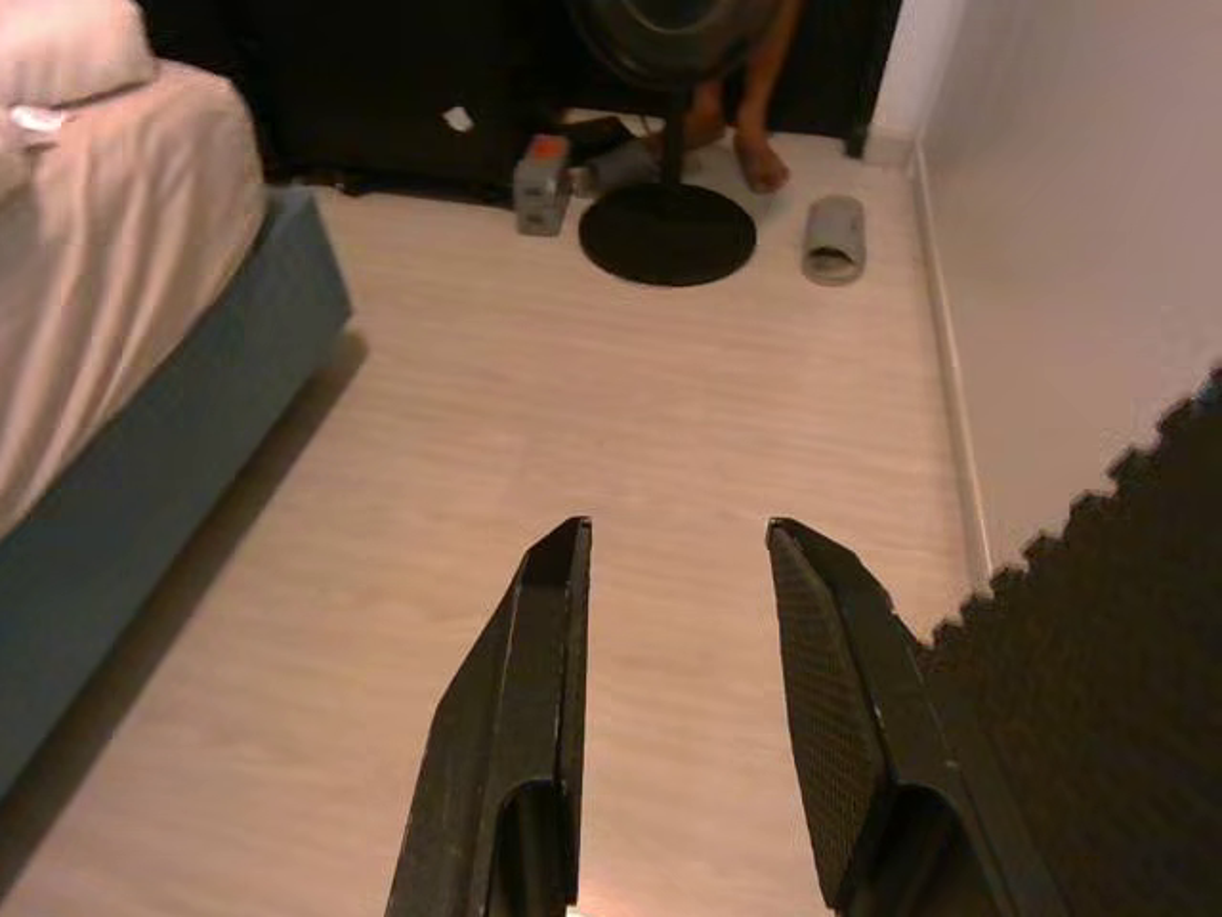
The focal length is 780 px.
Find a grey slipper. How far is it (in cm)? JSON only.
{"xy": [833, 249], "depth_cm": 135.8}
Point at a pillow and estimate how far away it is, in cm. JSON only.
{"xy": [65, 48], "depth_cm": 71.8}
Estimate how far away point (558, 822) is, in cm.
6.8
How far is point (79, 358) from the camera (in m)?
0.68
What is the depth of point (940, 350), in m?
1.19
